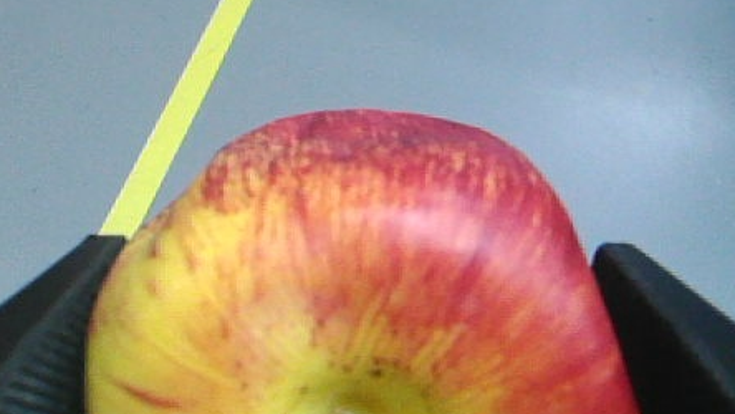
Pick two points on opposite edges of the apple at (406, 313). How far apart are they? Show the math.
Real span ~ 6.5 cm
Endpoints: (93, 313), (606, 313)
Span in pixels = 606 - 93 = 513 px
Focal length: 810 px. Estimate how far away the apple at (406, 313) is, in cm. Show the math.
Depth = focal length * real span / span in pixels = 810 * 6.5 / 513 = 10.3 cm
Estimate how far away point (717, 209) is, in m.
1.189
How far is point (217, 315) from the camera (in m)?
0.093
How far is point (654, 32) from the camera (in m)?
1.354
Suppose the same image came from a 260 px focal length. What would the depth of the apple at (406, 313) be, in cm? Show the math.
Depth = focal length * real span / span in pixels = 260 * 6.5 / 513 = 3.3 cm
